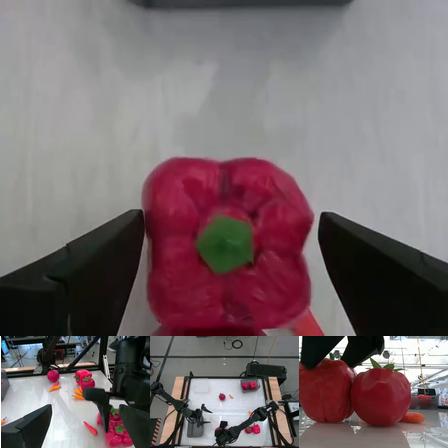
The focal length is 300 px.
As the crow flies, the point at (423, 192) to the red bell pepper near (228, 243) is 17.2 cm.
The distance between the lens and the red bell pepper near (228, 243) is 8.9 cm.
From the lens, the point at (377, 285) is about 7.9 cm away.
Between the point at (353, 286) and the point at (41, 313), the greater distance from the camera belongs to the point at (353, 286).
The actual distance between the point at (353, 286) and the point at (377, 285) is close to 1.1 cm.
